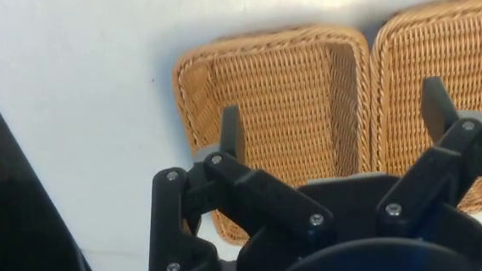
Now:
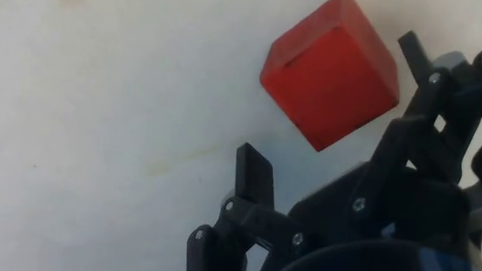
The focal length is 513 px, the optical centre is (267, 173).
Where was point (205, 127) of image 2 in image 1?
out of view
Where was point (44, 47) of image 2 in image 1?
out of view
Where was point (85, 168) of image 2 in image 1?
out of view
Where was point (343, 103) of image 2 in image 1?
out of view
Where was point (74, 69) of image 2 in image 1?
out of view
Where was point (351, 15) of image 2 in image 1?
out of view
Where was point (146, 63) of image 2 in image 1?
out of view
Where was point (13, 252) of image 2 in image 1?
out of view
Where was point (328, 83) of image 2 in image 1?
out of view
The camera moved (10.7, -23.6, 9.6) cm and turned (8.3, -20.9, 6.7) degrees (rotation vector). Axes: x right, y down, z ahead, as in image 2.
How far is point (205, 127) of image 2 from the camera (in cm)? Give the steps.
In image 1: out of view, so can't triangulate
Estimated depth ≈ 32.2 cm
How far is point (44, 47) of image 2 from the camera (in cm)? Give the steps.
In image 1: out of view, so can't triangulate
Estimated depth ≈ 30.7 cm
